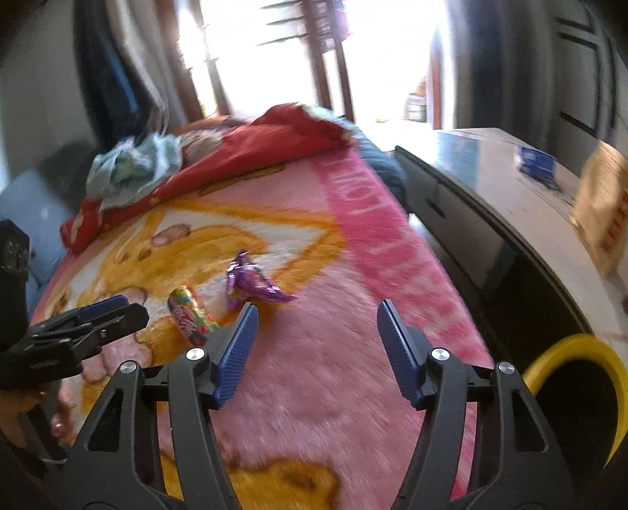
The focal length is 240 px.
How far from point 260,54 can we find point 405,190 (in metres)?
1.262

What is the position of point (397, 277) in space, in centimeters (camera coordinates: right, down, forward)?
(7.3, 2.4, 20.3)

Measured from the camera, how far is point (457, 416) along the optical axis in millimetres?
46

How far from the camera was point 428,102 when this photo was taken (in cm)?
146.6

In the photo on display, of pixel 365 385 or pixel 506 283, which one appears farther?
pixel 506 283

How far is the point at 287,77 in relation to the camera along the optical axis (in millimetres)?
1231

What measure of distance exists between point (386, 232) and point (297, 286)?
4.29 inches

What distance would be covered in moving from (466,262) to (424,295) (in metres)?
0.564

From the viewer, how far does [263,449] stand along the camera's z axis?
0.116 m

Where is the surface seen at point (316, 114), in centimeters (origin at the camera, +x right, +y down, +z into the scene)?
(0.5, -24.8, 39.4)

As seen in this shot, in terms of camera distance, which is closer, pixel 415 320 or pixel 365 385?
pixel 365 385

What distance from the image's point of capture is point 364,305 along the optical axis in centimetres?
18.9

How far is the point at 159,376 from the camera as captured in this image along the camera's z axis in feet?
0.209

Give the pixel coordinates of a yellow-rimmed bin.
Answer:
[581,396]

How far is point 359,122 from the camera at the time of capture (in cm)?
234.2

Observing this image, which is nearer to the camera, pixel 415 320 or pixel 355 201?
pixel 415 320

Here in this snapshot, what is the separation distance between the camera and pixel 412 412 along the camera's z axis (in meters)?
0.121

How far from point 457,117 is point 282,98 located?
1.171 metres
